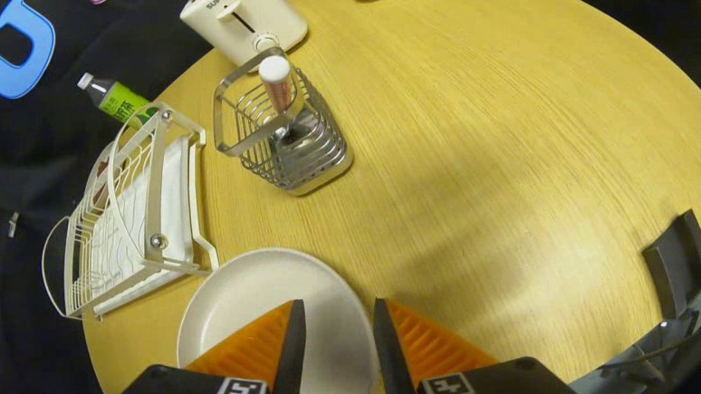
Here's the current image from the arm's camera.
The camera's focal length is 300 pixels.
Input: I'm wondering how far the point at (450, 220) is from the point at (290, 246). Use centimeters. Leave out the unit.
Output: 13.7
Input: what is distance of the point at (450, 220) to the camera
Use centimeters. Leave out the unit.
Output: 20.3
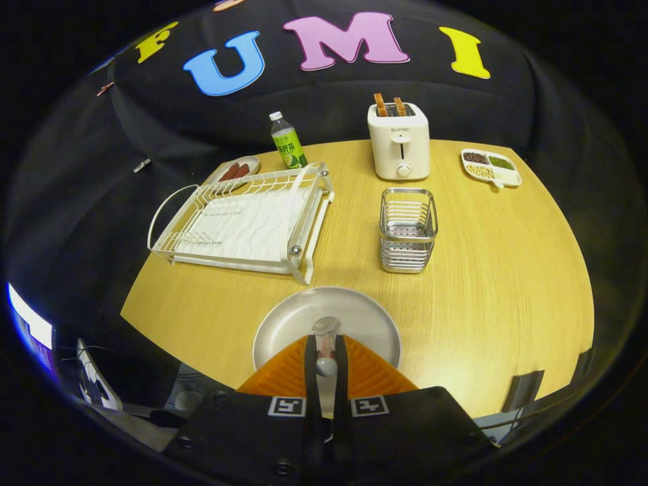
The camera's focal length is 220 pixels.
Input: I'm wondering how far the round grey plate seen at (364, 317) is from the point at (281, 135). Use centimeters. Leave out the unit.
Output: 48.3
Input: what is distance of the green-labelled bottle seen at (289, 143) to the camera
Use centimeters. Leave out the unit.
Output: 48.8
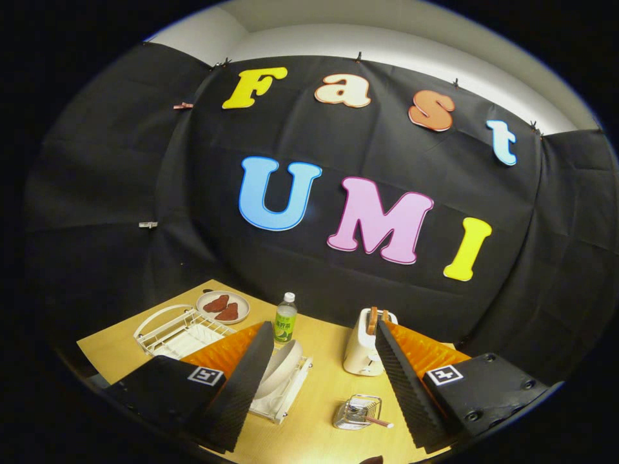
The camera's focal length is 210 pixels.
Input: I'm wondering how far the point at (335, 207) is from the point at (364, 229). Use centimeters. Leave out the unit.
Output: 14.2
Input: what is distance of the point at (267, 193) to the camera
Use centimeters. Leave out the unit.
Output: 81.3
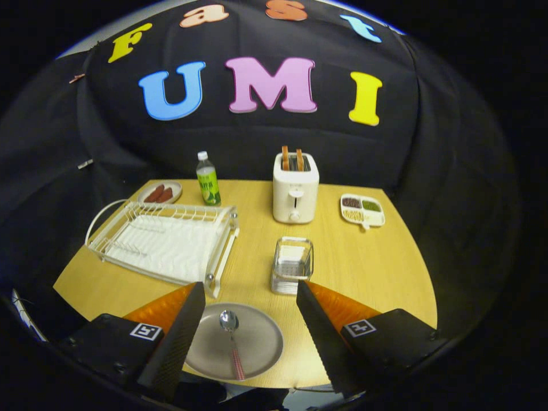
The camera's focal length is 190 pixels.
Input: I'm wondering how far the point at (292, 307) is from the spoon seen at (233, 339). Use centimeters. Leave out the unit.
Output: 14.0
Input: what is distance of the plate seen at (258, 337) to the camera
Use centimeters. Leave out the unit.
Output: 25.8
